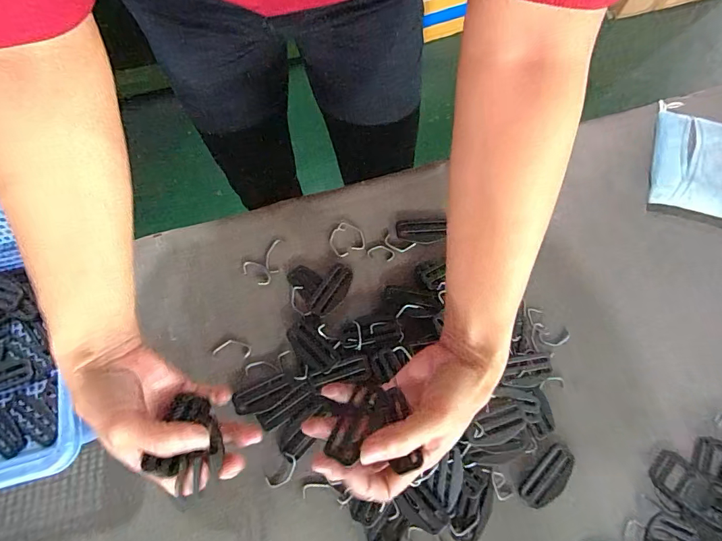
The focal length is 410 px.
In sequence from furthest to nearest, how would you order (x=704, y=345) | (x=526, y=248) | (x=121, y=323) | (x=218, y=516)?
1. (x=704, y=345)
2. (x=218, y=516)
3. (x=121, y=323)
4. (x=526, y=248)

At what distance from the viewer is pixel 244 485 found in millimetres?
368

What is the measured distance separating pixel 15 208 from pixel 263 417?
0.821 ft

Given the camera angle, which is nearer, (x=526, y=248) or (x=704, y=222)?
(x=526, y=248)

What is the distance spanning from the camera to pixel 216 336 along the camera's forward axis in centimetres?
41.7

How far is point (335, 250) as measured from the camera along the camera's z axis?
44.3 cm

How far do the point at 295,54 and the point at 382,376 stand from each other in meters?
0.415

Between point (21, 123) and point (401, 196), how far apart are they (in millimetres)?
333

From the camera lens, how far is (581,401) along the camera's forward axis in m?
0.392

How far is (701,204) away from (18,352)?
27.93 inches

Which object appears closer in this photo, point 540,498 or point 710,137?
point 540,498

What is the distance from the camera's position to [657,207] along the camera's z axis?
44.1 centimetres

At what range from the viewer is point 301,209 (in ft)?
1.511

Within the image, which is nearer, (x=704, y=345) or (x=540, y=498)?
(x=540, y=498)

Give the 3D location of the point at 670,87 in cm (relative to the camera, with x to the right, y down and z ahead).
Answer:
(112.9, -66.9, 151.2)

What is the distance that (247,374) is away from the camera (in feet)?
1.315

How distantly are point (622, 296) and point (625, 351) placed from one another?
58mm

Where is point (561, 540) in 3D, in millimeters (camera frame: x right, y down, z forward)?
(172, 233, 357)

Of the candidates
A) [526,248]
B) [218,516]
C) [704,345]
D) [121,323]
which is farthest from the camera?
[704,345]

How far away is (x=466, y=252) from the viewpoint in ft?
0.938

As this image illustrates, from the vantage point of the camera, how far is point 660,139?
469 millimetres

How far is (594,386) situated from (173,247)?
17.82 inches

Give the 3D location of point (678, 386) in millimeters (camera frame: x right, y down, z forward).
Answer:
(304, 111, 397)
